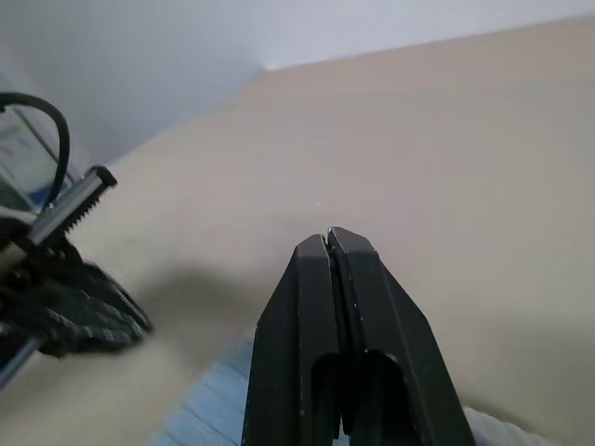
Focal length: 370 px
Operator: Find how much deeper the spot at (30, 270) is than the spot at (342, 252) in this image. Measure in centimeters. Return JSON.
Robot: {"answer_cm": 8.3}
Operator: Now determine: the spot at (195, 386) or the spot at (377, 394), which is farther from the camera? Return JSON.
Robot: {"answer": "spot at (195, 386)"}
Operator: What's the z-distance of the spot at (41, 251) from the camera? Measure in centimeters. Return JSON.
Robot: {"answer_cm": 16.4}
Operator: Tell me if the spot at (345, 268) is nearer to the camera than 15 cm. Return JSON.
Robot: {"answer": true}
